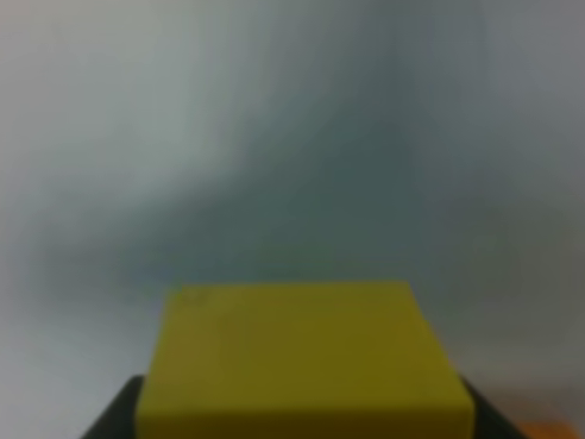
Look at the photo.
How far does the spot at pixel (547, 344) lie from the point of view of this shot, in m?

about 0.163 meters

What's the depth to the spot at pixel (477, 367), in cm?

about 16.5 centimeters

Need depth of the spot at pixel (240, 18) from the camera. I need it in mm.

about 153 millimeters

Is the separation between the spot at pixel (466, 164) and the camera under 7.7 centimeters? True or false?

false

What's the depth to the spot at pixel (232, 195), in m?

about 0.160 meters

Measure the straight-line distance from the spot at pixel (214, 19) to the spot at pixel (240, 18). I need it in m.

about 0.006 meters

